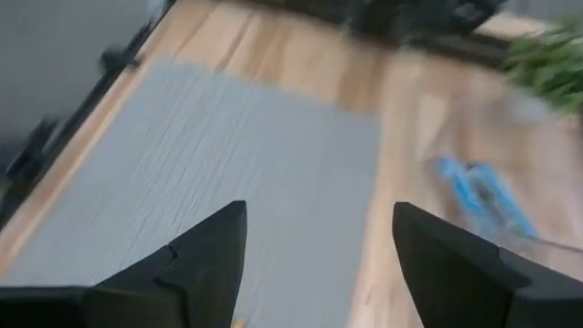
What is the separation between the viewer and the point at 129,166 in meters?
0.442

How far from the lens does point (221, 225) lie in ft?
0.283

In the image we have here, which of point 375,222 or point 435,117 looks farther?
point 435,117

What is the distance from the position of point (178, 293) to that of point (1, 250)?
1.416 ft

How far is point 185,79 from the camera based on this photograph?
0.526m

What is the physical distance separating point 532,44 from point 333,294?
420 mm

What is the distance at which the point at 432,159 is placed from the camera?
1.656 ft

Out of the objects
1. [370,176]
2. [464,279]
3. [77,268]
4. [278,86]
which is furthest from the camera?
[278,86]

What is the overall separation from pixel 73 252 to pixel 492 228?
479 millimetres

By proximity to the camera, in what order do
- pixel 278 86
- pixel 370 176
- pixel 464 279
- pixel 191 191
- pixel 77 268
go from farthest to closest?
1. pixel 278 86
2. pixel 370 176
3. pixel 191 191
4. pixel 77 268
5. pixel 464 279

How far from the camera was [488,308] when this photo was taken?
2.57 inches

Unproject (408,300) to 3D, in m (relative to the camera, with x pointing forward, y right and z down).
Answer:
(0.401, 0.130, 0.151)

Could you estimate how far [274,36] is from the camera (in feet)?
1.957

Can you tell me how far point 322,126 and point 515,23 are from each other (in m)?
0.461

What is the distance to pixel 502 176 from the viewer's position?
1.657 feet

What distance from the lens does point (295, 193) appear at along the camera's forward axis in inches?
17.79

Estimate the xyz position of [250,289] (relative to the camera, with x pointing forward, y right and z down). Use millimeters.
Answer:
(386, -44, 134)

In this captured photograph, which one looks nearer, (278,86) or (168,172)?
(168,172)

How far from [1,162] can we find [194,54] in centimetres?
29.4

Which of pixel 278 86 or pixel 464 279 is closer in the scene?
pixel 464 279

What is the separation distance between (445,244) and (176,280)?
0.182 feet

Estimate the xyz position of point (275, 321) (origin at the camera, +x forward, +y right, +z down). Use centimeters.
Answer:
(37.3, -1.6, 16.3)

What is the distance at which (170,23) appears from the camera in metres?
0.583
